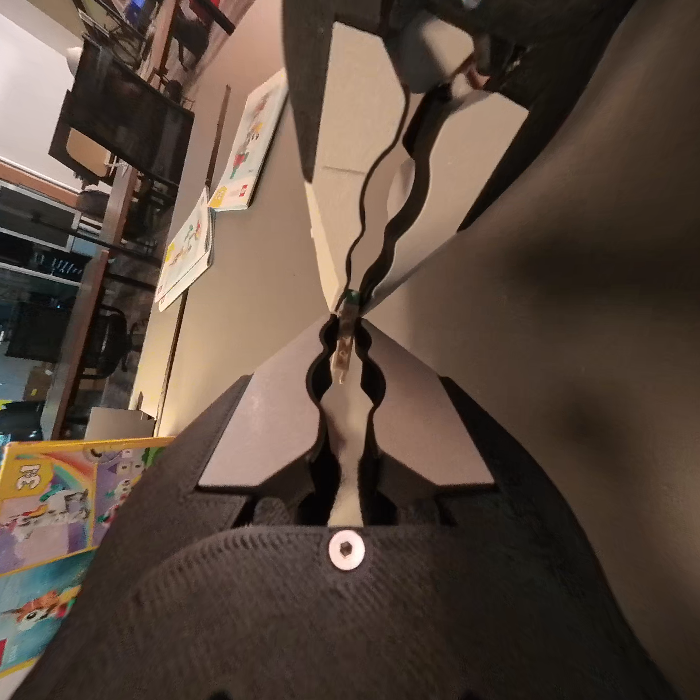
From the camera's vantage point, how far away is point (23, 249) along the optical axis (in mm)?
4462

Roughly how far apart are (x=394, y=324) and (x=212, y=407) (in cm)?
12.9

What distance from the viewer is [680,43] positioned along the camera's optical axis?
0.394 ft

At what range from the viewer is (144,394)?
0.493 meters

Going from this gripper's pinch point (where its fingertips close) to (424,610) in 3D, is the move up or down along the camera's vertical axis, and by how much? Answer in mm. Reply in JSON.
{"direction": "down", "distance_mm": 54}

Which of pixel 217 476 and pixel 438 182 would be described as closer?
pixel 217 476

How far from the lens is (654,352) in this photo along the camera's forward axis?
10.9cm

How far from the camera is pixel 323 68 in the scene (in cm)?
8.4

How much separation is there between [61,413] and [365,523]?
2313mm

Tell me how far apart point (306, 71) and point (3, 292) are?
21.719 feet

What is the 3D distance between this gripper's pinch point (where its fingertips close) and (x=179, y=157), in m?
2.212

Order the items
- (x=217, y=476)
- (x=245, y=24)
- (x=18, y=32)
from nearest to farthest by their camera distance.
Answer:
(x=217, y=476)
(x=245, y=24)
(x=18, y=32)

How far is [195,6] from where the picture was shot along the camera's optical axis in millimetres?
3835

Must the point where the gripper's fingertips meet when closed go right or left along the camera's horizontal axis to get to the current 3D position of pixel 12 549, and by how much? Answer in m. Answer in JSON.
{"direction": "left", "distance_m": 0.301}

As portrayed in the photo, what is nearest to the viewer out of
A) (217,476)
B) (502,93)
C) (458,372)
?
(217,476)

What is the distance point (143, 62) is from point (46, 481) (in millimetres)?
3290

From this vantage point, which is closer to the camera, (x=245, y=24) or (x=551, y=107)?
(x=551, y=107)

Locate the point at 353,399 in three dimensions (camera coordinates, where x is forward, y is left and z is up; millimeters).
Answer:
(198, -3, -33)

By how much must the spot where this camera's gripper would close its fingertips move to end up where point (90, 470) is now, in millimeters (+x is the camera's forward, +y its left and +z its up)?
(154, 270, -141)

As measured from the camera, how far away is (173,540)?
5.5 cm

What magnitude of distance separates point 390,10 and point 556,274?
0.115 m

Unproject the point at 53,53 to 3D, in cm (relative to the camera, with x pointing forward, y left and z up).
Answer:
(481.9, 486.7, 486.7)

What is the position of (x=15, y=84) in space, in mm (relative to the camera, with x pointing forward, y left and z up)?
(4544, 5181, 4103)

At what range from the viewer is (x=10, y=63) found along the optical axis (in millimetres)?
4499

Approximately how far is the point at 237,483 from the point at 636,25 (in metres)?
0.241

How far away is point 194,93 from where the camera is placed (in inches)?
156.77
